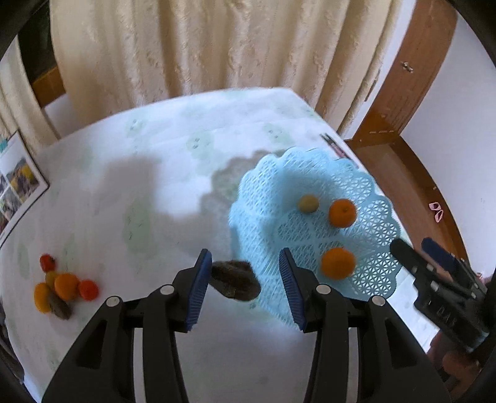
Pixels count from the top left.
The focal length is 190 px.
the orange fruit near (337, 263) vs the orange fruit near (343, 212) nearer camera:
the orange fruit near (337, 263)
